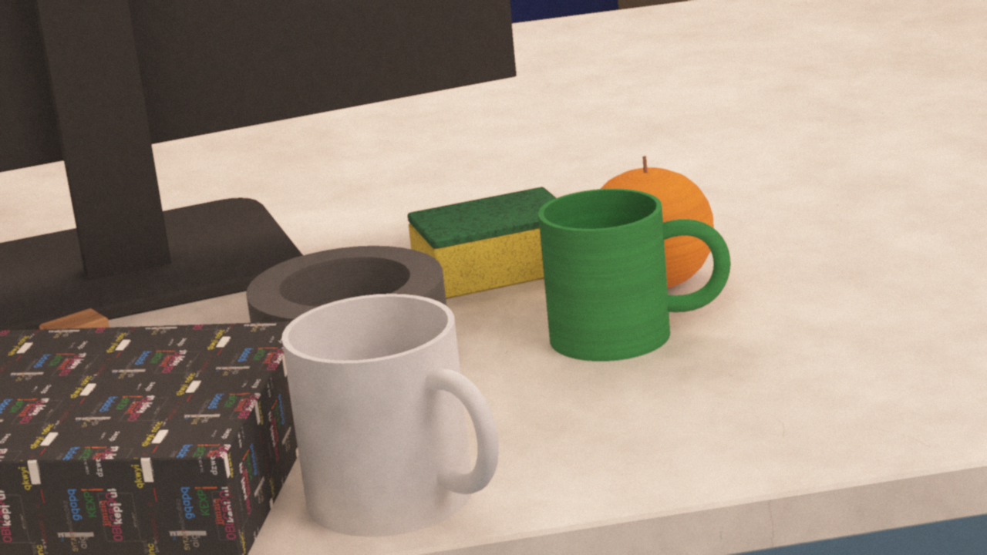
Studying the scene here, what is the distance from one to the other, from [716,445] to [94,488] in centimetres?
30.8

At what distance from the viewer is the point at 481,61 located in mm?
1310

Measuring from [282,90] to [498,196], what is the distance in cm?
16.8

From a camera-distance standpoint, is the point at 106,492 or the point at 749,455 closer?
the point at 106,492

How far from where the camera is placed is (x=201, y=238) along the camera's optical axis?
1295 mm

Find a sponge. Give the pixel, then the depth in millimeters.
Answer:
(483, 240), 1170 millimeters

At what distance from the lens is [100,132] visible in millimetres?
1210

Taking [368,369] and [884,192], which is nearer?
[368,369]

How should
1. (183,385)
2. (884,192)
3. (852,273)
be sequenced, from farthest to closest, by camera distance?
(884,192), (852,273), (183,385)

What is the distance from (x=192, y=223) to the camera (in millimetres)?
1325

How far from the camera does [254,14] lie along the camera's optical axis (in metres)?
1.246

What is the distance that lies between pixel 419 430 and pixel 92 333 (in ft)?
0.746

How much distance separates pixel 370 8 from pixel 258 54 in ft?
0.268

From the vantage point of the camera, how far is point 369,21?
127.4cm

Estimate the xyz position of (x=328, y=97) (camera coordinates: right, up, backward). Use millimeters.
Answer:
(-111, 122, -1282)

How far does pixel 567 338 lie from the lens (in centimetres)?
107.1

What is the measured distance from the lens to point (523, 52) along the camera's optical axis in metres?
1.716

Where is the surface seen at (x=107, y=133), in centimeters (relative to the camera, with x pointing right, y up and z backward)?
(-24.7, 9.2, -121.2)
